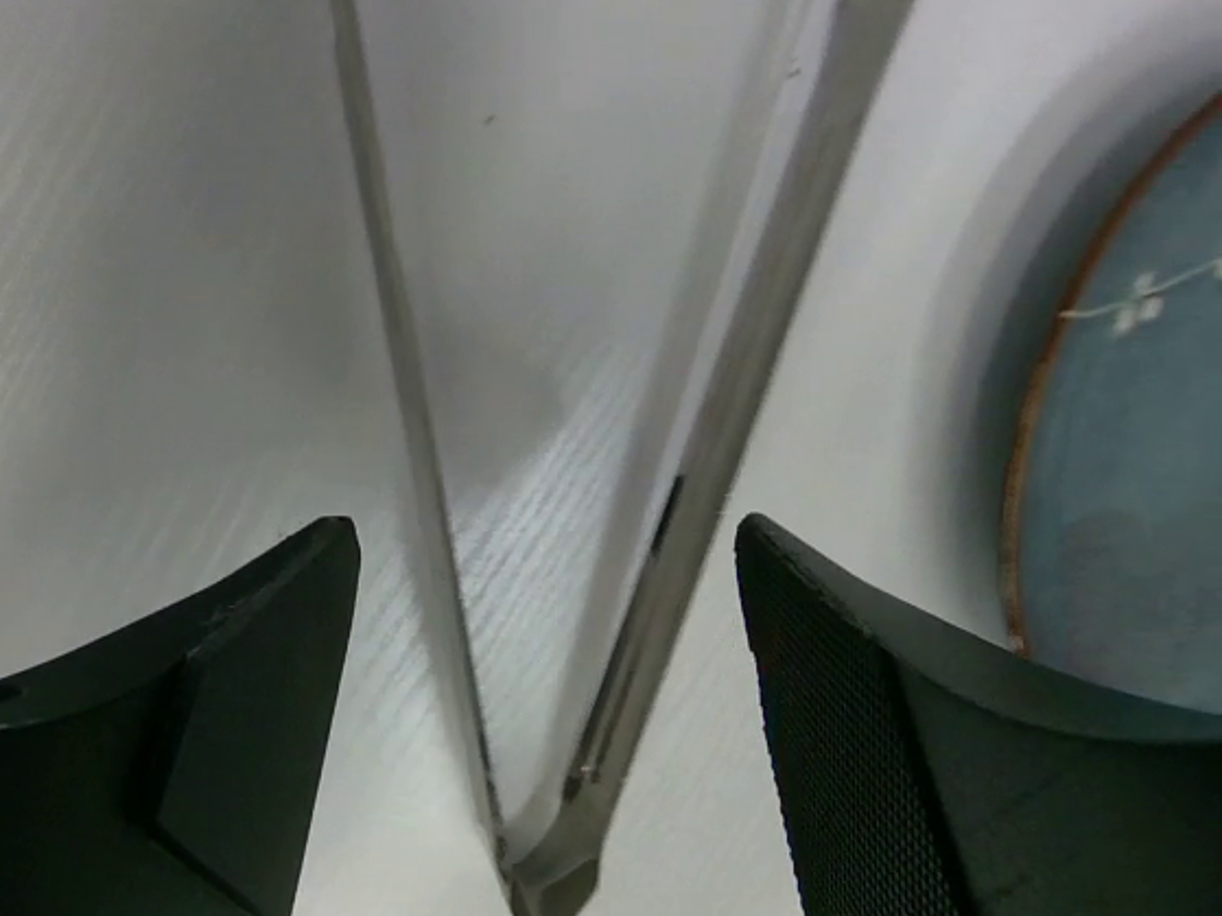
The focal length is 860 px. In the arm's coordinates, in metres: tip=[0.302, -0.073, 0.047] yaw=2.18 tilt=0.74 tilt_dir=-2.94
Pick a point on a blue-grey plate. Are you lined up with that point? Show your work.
Blue-grey plate: at (1113, 503)
Where the gripper would land if lowered vertically: (484, 485)
Gap right in the picture ≈ 0.175 m
Gap up in the picture ≈ -0.020 m
Picture right, in the arm's axes = (cos(yaw), sin(yaw)) = (cos(2.18), sin(2.18)) = (-0.572, 0.820)
Picture up, in the arm's axes = (-sin(yaw), cos(yaw)) = (-0.820, -0.572)
Move = gap right * picture right + gap up * picture up = 0.175 * (-0.572, 0.820) + (-0.020) * (-0.820, -0.572) = (-0.084, 0.155) m
Target = tip + move = (0.302, -0.073) + (-0.084, 0.155) = (0.218, 0.082) m
Length of the move = sqrt((-0.084)^2 + 0.155^2) = 0.176 m
Lined up (within 0.02 m)? 0.176 >= 0.02, so no
